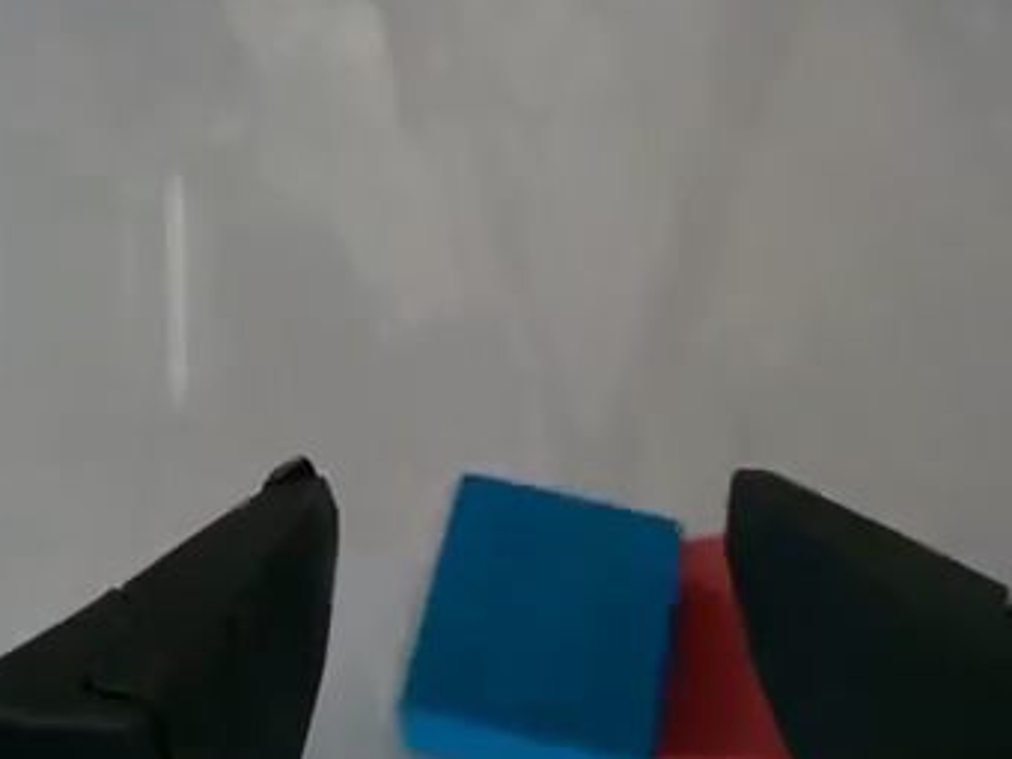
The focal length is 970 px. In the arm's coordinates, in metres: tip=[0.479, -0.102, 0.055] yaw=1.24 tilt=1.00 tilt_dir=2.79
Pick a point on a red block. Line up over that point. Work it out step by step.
Red block: at (724, 706)
Spot straight below the gripper: (530, 548)
Error right in the picture ≈ 0.024 m
Error up in the picture ≈ -0.015 m
Picture right, in the arm's axes = (cos(yaw), sin(yaw)) = (cos(1.24), sin(1.24)) = (0.325, 0.946)
Picture up, in the arm's axes = (-sin(yaw), cos(yaw)) = (-0.946, 0.325)
Move = error right × picture right + error up × picture up = 0.024 × (0.325, 0.946) + (-0.015) × (-0.946, 0.325) = (0.022, 0.018) m
Target = tip + move = (0.479, -0.102) + (0.022, 0.018) = (0.501, -0.084) m
Distance to move = √(0.022² + 0.018²) = 0.028 m
Already lined up (within 0.02 m)? 0.028 ≥ 0.02, so no
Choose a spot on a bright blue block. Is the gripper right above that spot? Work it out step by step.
Bright blue block: at (528, 629)
Spot straight below the gripper: (530, 548)
Error right in the picture ≈ -0.001 m
Error up in the picture ≈ -0.010 m
Picture right, in the arm's axes = (cos(yaw), sin(yaw)) = (cos(1.24), sin(1.24)) = (0.325, 0.946)
Picture up, in the arm's axes = (-sin(yaw), cos(yaw)) = (-0.946, 0.325)
Move = error right × picture right + error up × picture up = -0.001 × (0.325, 0.946) + (-0.010) × (-0.946, 0.325) = (0.009, -0.004) m
Target = tip + move = (0.479, -0.102) + (0.009, -0.004) = (0.488, -0.106) m
Distance to move = √(0.009² + (-0.004)²) = 0.010 m
Lined up (within 0.02 m)? 0.010 < 0.02, so yes
